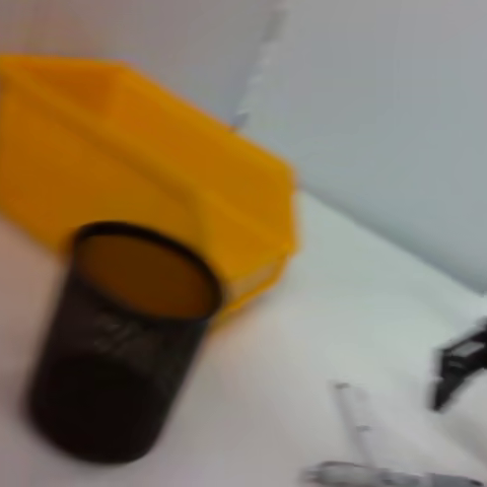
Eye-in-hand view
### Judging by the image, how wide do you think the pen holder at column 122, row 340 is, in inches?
Around 3.0 in.

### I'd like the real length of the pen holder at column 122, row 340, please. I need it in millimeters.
Around 126 mm.

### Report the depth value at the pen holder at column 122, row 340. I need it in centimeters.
Around 29.3 cm.

